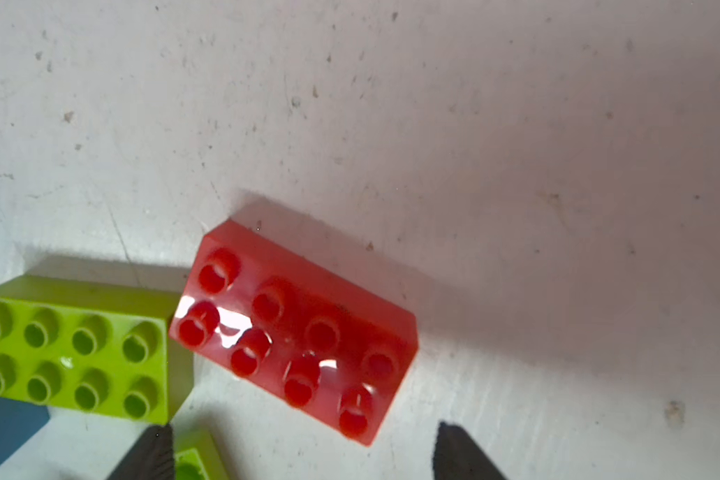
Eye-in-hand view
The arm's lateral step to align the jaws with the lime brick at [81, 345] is 62 mm to the left.
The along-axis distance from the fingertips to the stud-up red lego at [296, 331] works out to 35 mm.
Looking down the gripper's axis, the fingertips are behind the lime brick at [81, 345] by 42 mm.
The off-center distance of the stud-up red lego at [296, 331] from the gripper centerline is 1 mm to the right.
